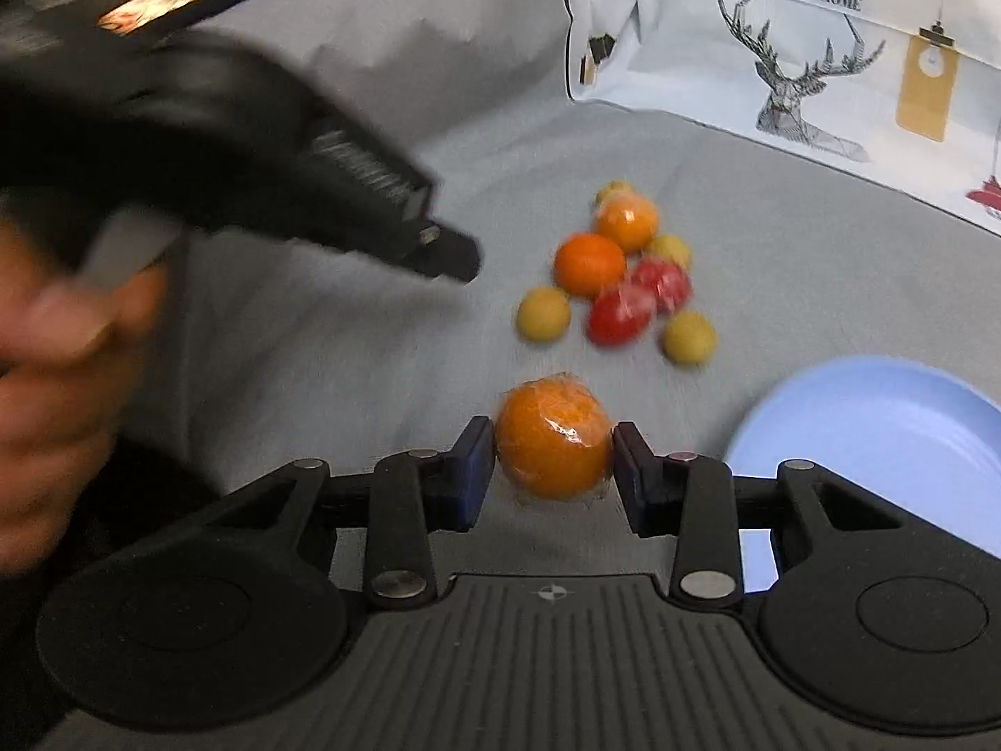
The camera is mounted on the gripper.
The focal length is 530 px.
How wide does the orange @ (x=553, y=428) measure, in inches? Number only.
1.2
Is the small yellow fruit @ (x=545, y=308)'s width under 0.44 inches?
no
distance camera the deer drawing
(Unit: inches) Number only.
19.2
